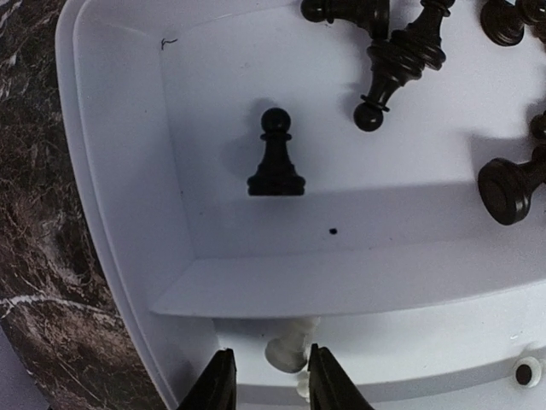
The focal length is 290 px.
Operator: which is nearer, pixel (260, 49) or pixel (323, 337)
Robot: pixel (260, 49)
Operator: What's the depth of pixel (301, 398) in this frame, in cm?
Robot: 11.0 cm
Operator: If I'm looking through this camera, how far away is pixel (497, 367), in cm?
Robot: 8.9 cm
